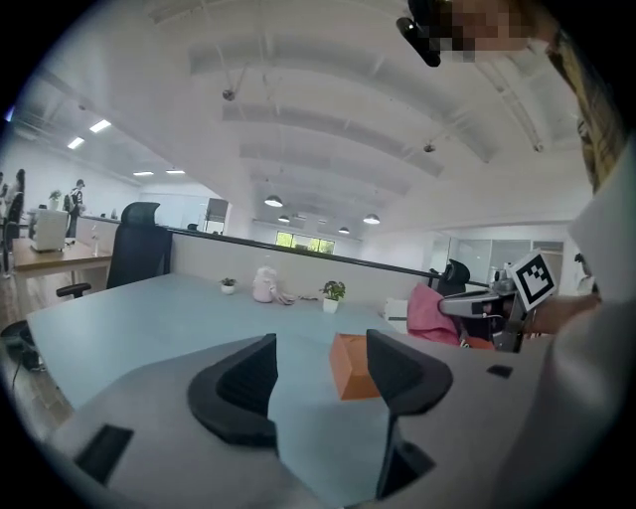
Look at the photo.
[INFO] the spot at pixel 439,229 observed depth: 3.1 m.
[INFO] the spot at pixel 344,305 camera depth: 0.8 m.
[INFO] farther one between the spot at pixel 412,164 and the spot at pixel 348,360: The spot at pixel 412,164.
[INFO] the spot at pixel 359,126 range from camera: 2.5 m.
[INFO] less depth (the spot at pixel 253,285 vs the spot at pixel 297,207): The spot at pixel 253,285.
